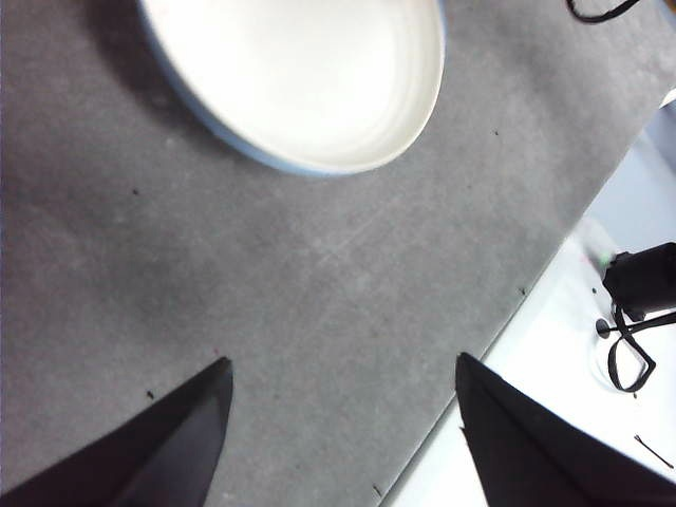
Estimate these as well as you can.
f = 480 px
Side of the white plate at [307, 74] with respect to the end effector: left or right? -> left
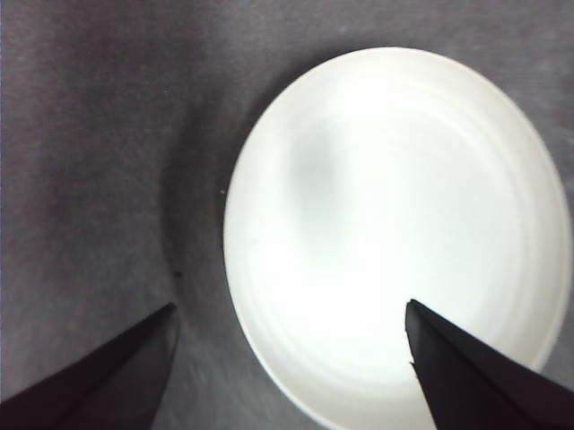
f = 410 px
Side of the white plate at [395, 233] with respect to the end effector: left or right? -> right
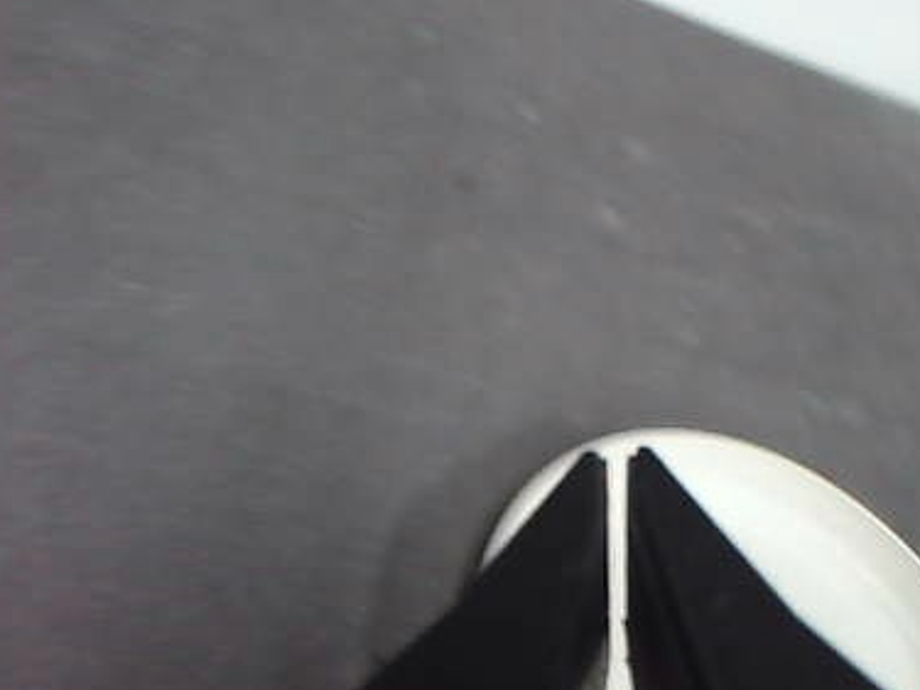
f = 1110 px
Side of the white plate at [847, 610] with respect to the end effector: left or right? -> right
